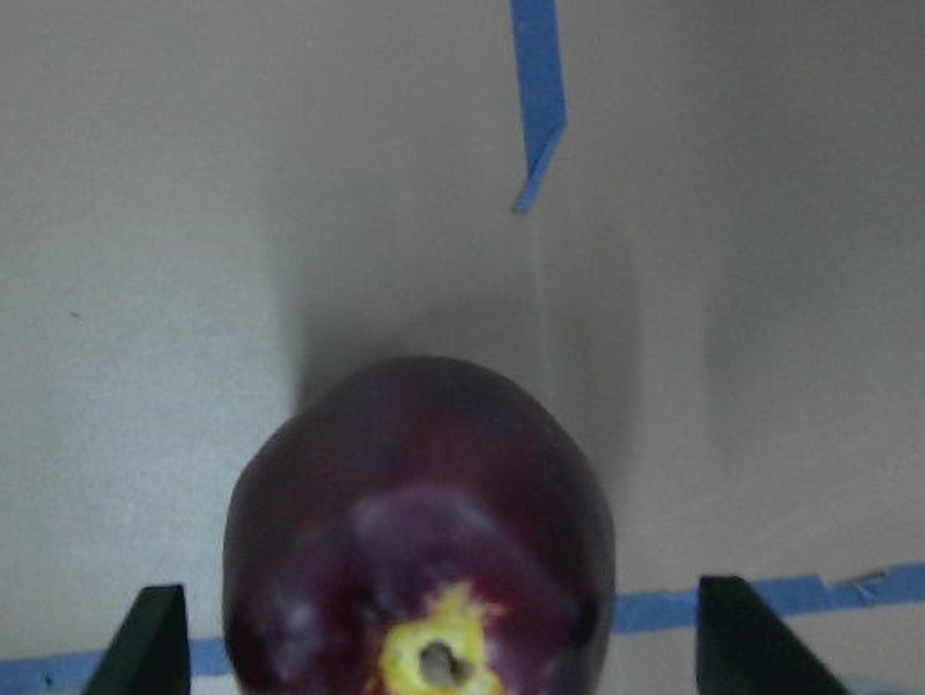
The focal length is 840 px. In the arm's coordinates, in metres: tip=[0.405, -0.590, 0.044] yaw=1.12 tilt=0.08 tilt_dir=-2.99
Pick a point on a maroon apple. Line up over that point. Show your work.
Maroon apple: at (420, 541)
Going straight down, the gripper lands at: (435, 598)
Error right in the image ~ -0.003 m
Error up in the image ~ 0.021 m
Image right, in the arm's axes = (cos(yaw), sin(yaw)) = (cos(1.12), sin(1.12)) = (0.436, 0.900)
Image up, in the arm's axes = (-sin(yaw), cos(yaw)) = (-0.900, 0.436)
Move = error right * image right + error up * image up = -0.003 * (0.436, 0.900) + 0.021 * (-0.900, 0.436) = (-0.020, 0.006) m
Target = tip + move = (0.405, -0.590) + (-0.020, 0.006) = (0.385, -0.584) m
Distance to move = sqrt((-0.020)**2 + 0.006**2) = 0.021 m
Lined up to begin with (within 0.02 m)? 0.021 >= 0.02, so no
